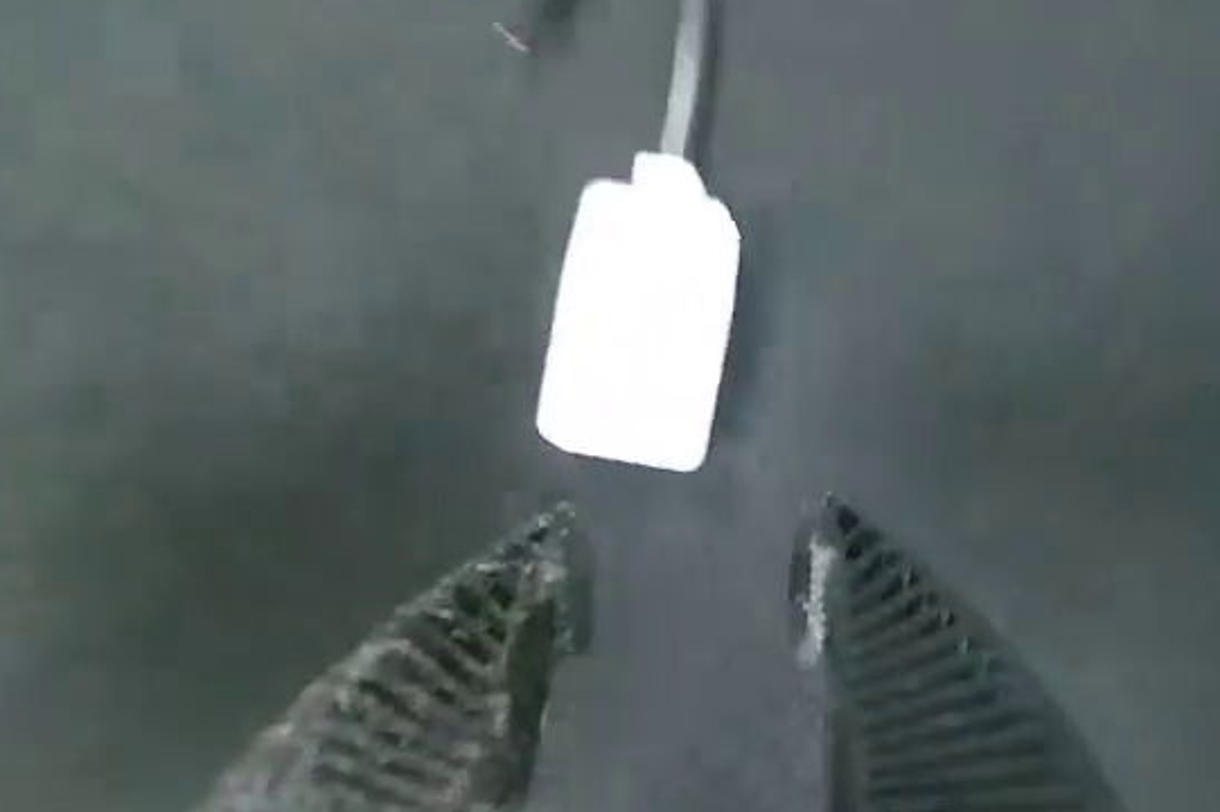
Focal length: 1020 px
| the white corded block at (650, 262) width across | 32 mm |
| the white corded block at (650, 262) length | 59 mm |
